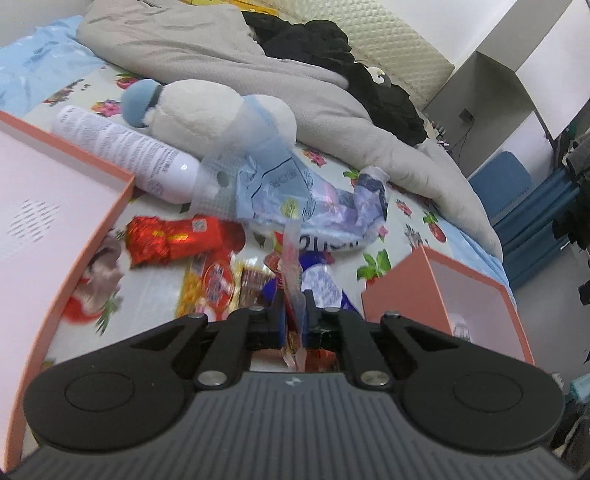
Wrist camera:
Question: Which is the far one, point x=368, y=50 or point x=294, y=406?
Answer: Point x=368, y=50.

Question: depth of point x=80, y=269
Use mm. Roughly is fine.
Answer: 187 millimeters.

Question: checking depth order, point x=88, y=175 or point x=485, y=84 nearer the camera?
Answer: Point x=88, y=175.

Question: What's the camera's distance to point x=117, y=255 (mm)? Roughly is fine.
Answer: 234 millimeters.

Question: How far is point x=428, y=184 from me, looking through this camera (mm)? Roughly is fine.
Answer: 672 millimeters.

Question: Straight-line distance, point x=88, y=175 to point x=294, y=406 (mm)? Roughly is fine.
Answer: 331 millimeters.

